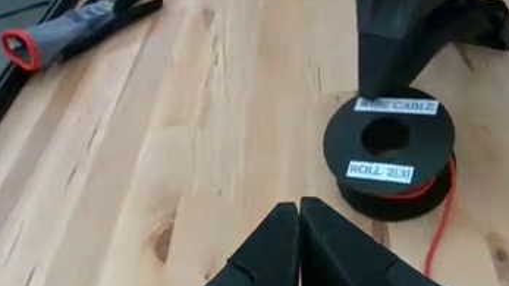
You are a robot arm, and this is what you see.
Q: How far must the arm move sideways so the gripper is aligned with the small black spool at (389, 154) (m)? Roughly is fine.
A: 0.06 to the right
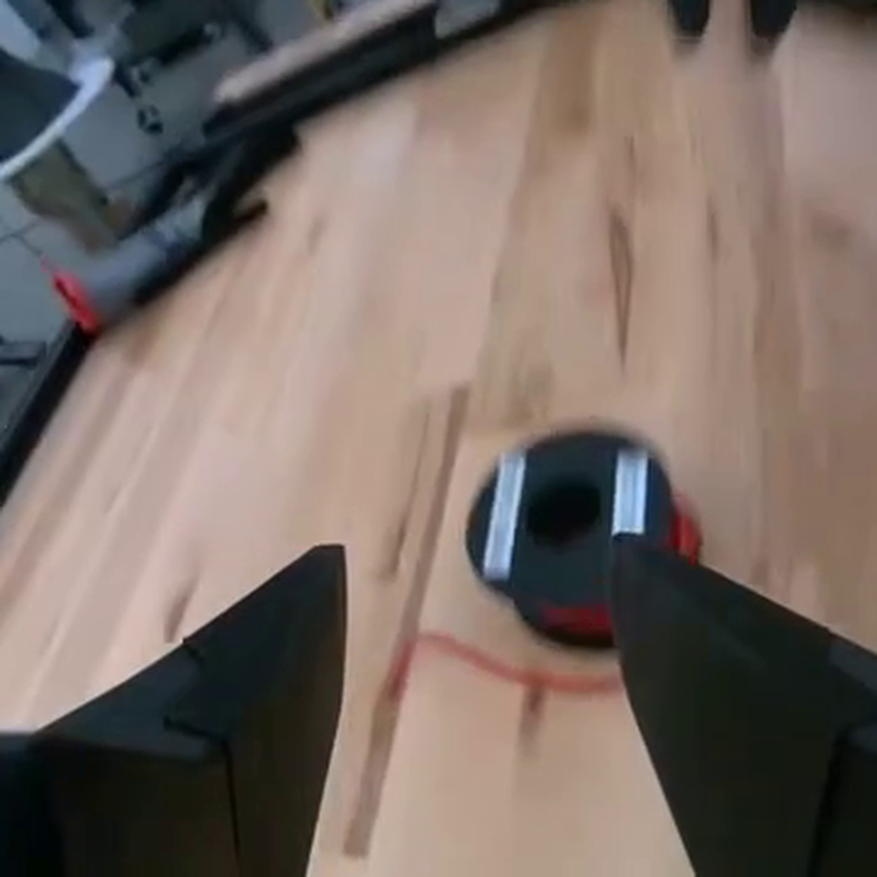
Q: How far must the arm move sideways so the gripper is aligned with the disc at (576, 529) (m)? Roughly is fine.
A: 0.04 to the right
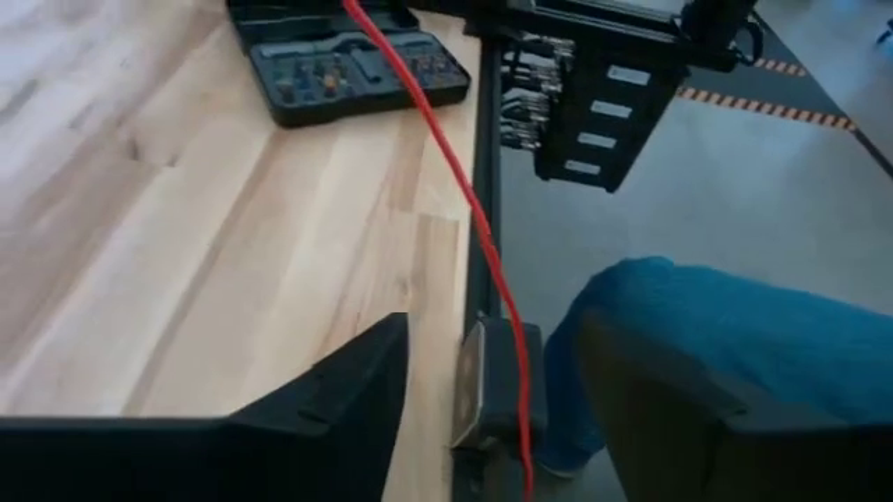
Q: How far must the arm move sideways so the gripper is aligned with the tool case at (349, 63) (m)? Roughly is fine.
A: 0.09 to the left
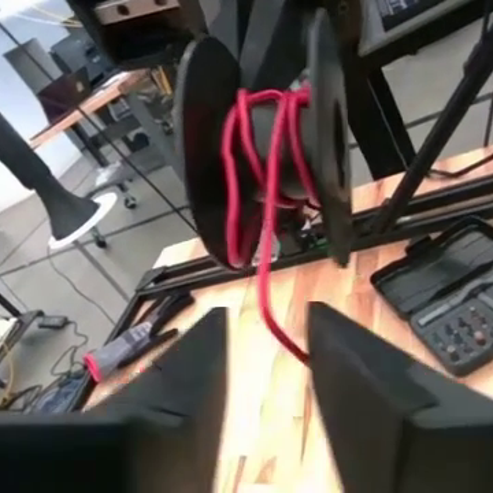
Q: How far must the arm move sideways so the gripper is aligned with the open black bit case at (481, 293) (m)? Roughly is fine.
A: 0.26 to the right
